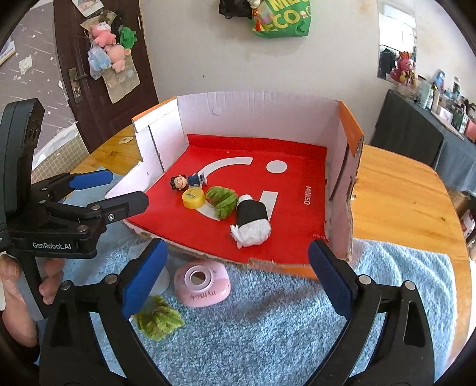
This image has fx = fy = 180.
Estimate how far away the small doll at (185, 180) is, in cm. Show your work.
Actual size: about 5.0 cm
Endpoints: (170, 184), (205, 177)
Apparent size = sqrt((205 - 170)^2 + (184 - 177)^2) = 36 px
Distance = focal length * actual size / apparent size = 180 * 5.0 / 36 = 25.0 cm
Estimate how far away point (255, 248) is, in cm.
17.6
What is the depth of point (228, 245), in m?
0.18
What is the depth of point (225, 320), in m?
0.13
